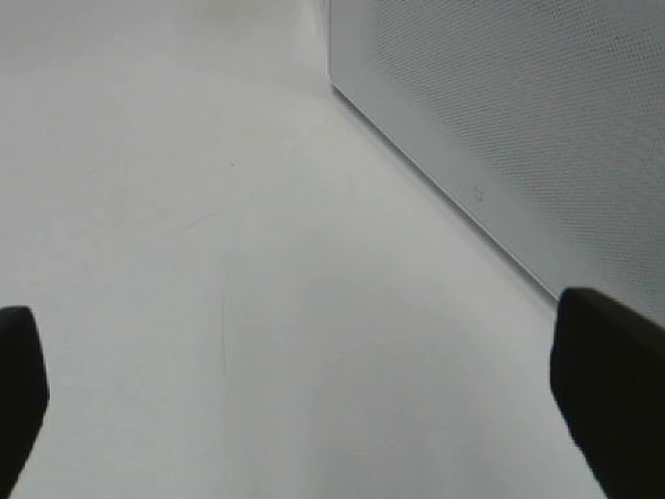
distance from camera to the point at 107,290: 16.6 inches
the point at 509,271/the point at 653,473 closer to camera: the point at 653,473
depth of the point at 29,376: 4.5 inches
